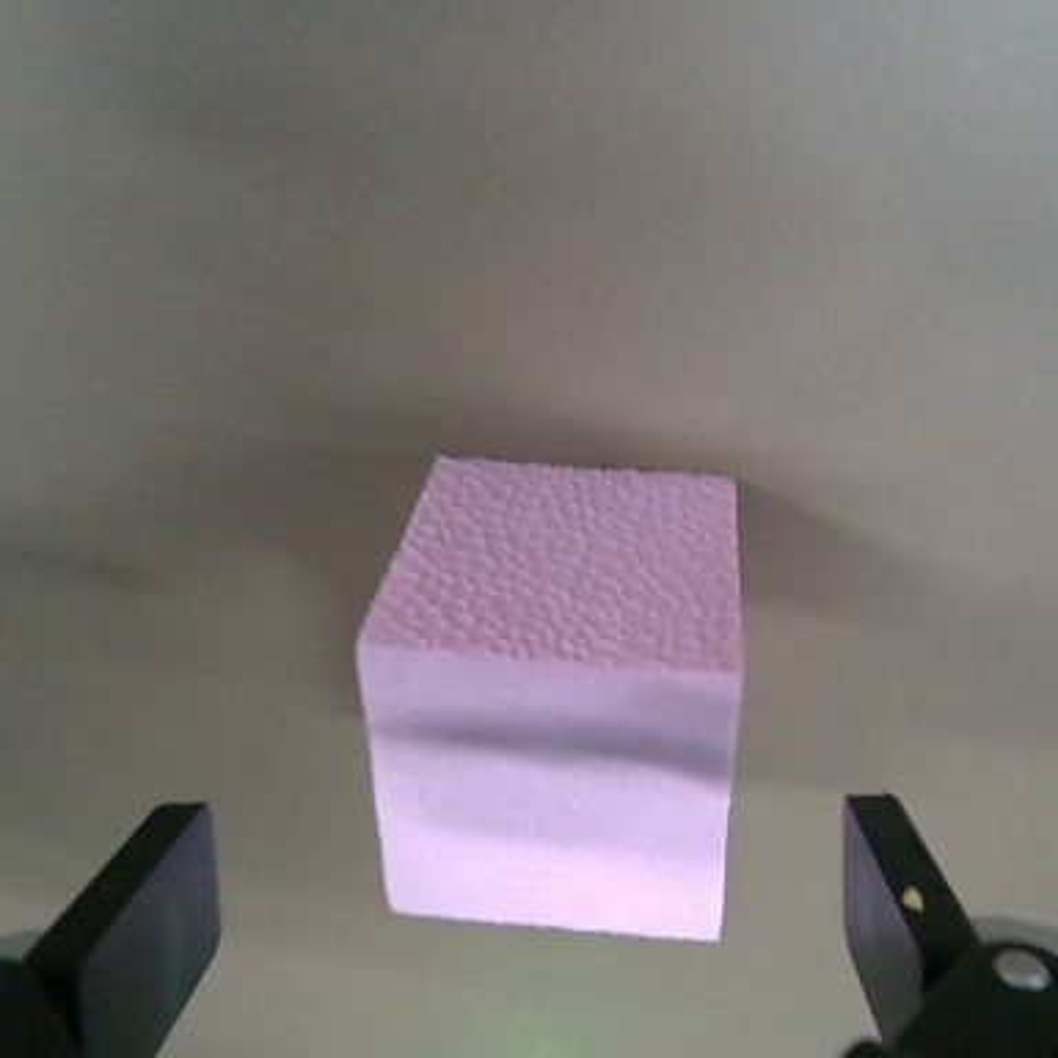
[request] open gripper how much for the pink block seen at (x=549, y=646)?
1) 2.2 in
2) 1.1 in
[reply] 1
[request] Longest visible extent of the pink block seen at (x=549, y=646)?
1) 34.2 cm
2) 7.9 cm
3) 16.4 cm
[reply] 2
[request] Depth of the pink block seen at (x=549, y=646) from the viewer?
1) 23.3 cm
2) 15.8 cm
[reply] 2
